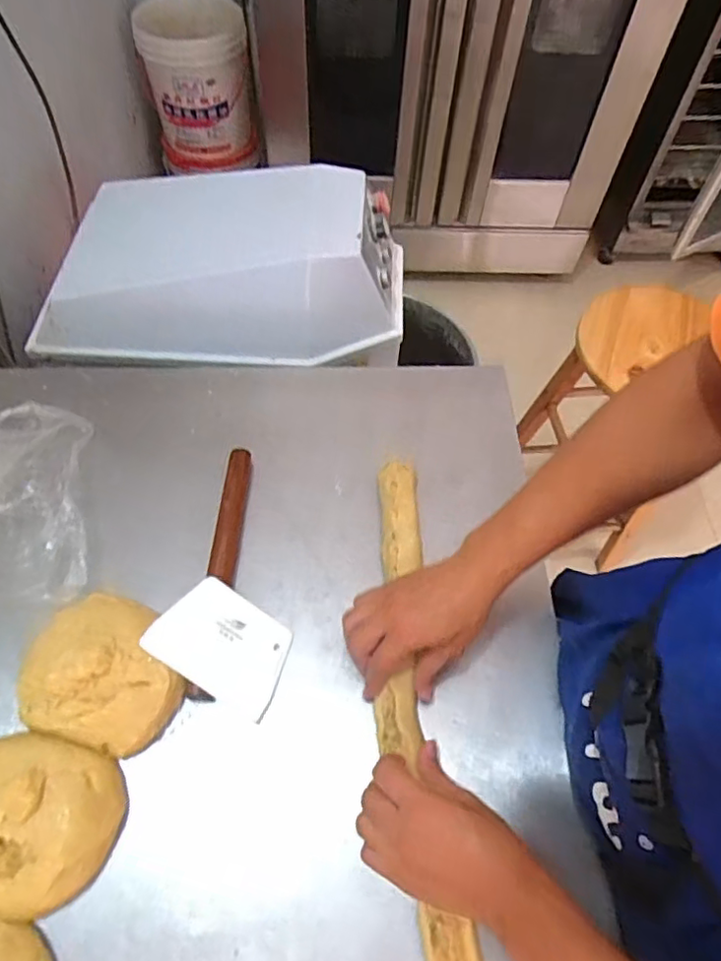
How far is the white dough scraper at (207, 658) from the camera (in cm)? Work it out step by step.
Edge pixels: (153, 622), (269, 705)
Real size ≈ 14.2 cm
Size in the image = sqrt((269 - 153)^2 + (705 - 622)^2) = 143 px
Focal length ≈ 590 px
Depth = focal length * real size / size in the image = 590 * 14.2 / 143 = 58.6 cm
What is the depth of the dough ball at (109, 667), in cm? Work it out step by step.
Edge pixels: (16, 686), (186, 686)
Real size ≈ 16.0 cm
Size in the image = 186 - 16 = 170 px
Depth = focal length * real size / size in the image = 590 * 16.0 / 170 = 55.5 cm
